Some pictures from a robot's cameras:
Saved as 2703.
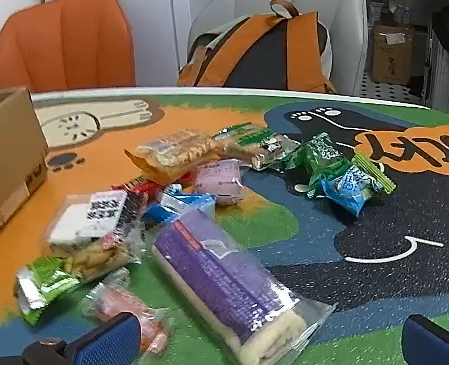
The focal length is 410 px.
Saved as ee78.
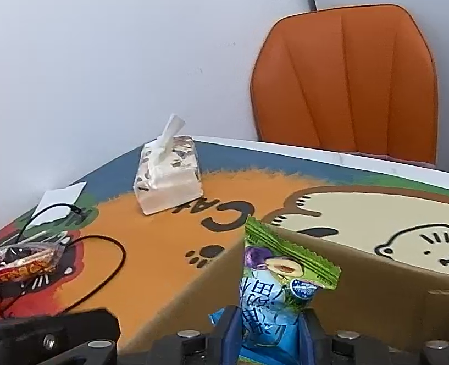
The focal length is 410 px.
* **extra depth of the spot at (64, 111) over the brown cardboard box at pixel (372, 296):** 21.1 in
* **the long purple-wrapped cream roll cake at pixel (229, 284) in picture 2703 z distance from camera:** 8.3 in
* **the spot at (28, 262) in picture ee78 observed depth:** 19.5 in
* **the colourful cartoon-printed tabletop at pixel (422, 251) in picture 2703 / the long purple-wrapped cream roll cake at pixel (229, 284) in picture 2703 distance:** 5.7 in
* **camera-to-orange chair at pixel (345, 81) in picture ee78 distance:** 39.4 in
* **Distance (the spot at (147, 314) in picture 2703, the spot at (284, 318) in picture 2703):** 2.9 in
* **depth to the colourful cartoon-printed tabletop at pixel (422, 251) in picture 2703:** 10.3 in
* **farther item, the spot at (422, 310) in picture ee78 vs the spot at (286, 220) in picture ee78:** the spot at (286, 220) in picture ee78
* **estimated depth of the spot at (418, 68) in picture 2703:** 104.3 in
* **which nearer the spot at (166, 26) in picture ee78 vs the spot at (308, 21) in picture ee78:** the spot at (166, 26) in picture ee78
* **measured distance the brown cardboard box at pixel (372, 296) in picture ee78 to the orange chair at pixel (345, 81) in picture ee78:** 34.2 in
